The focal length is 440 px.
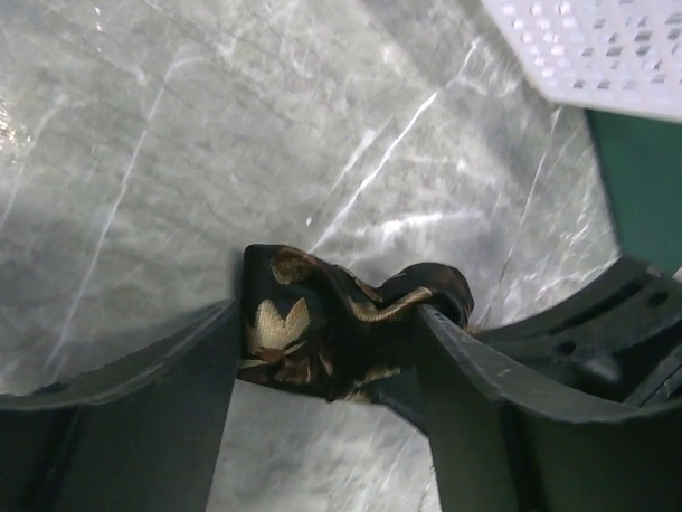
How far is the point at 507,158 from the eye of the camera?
10.62 inches

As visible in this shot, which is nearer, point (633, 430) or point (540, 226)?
point (633, 430)

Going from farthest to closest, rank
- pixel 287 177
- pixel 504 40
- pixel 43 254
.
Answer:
pixel 504 40 → pixel 287 177 → pixel 43 254

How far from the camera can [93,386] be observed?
7.6cm

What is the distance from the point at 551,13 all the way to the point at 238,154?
0.153m

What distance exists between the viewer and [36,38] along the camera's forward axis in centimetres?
10.8

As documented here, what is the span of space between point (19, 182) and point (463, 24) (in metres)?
0.210

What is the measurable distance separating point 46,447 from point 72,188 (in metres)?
0.084

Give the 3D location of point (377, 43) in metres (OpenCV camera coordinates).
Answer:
(0.015, -0.090, 0.185)

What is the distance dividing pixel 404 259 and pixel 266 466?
0.109m

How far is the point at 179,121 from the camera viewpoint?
13.3 centimetres

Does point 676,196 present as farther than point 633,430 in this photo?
Yes

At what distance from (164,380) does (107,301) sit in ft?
0.171

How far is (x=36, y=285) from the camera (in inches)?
4.45

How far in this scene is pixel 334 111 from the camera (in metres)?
0.174

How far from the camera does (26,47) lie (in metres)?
0.107

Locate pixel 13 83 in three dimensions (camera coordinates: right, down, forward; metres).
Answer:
(-0.079, -0.042, 0.106)

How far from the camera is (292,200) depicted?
165 millimetres

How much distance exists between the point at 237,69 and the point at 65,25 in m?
0.049

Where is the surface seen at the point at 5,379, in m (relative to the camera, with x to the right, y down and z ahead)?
(-0.086, 0.032, 0.111)

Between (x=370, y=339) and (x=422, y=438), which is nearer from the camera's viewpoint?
(x=370, y=339)

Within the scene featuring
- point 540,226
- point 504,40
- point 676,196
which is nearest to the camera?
point 504,40

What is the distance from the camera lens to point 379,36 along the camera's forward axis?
0.609 feet
